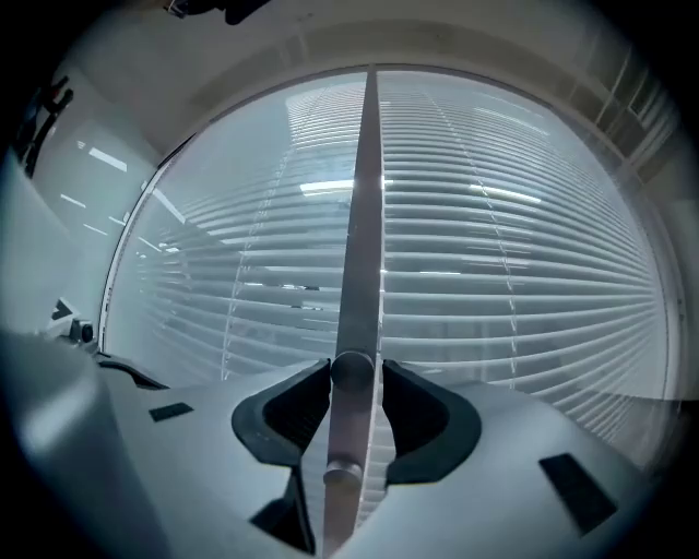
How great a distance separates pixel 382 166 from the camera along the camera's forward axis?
181 millimetres

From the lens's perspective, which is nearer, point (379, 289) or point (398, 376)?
point (398, 376)

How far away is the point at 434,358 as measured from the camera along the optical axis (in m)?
0.122

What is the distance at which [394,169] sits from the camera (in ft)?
0.610

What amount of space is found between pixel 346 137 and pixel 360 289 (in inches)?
11.08

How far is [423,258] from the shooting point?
146 millimetres

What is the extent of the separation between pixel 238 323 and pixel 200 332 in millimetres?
79

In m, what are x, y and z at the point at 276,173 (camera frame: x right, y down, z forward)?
(-0.129, -0.183, 0.245)

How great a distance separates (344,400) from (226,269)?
222 mm

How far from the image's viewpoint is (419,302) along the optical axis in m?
0.136

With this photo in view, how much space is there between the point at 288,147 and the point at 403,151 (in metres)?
0.224

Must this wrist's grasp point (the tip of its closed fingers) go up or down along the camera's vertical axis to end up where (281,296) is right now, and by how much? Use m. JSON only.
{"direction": "up", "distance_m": 0.032}

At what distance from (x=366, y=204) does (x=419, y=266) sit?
0.083 m

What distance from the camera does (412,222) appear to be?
160mm

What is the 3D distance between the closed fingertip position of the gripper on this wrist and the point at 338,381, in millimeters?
22

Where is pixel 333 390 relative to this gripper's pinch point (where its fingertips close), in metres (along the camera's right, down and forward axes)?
(-0.006, 0.031, 0.003)

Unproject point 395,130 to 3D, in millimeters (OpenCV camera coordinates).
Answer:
(74, -243, 213)

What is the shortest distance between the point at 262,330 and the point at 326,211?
0.160 meters

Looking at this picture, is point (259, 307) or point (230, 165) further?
point (230, 165)

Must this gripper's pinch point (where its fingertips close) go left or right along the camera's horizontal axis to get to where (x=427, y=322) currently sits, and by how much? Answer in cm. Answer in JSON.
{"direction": "right", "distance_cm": 7.2}

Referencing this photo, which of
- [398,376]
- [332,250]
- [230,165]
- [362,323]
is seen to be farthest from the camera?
[230,165]

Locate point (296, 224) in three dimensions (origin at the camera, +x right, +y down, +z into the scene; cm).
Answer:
(-6.9, -6.8, 19.8)

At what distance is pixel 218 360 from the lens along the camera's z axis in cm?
16.6

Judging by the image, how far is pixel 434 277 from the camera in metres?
0.139

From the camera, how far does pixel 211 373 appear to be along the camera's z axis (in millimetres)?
160

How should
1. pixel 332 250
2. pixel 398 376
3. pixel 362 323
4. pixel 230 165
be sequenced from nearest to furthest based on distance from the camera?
1. pixel 398 376
2. pixel 362 323
3. pixel 332 250
4. pixel 230 165
